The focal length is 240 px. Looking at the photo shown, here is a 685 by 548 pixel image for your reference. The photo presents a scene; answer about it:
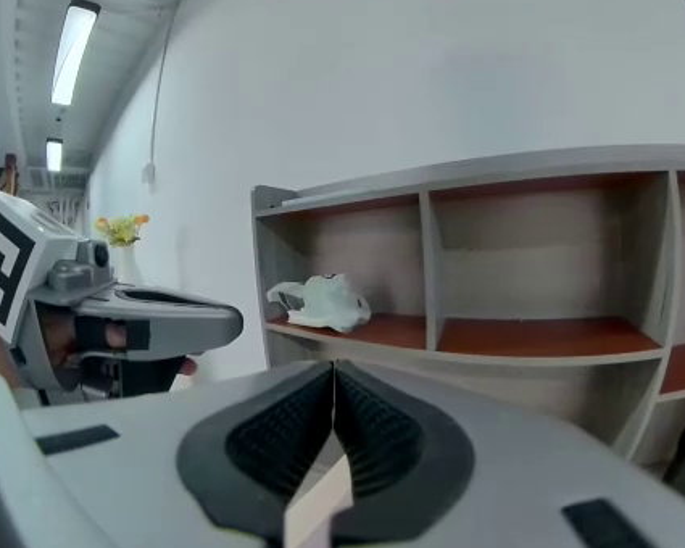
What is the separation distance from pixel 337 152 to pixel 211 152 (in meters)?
0.51

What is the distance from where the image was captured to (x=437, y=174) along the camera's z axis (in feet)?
1.20

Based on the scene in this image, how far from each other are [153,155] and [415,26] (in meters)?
1.31

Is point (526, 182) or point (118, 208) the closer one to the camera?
point (526, 182)

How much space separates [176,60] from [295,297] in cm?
140.1

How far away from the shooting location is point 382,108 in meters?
0.40

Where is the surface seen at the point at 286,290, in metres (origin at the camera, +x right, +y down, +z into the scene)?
(-0.102, 0.032, 0.436)

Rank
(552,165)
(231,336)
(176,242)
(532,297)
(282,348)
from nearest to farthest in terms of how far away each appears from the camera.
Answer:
(231,336) < (552,165) < (532,297) < (282,348) < (176,242)

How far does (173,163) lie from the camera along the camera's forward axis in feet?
2.81

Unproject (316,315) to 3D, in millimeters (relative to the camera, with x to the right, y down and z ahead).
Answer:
(-41, 67, 392)

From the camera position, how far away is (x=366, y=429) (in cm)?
8.6

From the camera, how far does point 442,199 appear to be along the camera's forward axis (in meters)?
0.35

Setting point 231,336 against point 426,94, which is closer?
point 231,336

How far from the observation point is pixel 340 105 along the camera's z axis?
44.5 cm

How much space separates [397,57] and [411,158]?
222mm

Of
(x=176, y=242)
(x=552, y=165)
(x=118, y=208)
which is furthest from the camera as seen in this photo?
(x=118, y=208)

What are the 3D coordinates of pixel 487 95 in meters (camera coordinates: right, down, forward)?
(0.248, -0.293, 0.308)

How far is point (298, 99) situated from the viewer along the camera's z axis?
0.49m

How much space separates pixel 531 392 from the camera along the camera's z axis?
0.35 metres

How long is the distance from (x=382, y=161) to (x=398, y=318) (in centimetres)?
29.4

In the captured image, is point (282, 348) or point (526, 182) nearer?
point (526, 182)

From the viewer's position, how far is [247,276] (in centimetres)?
67.8

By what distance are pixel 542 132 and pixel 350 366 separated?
44.2 centimetres
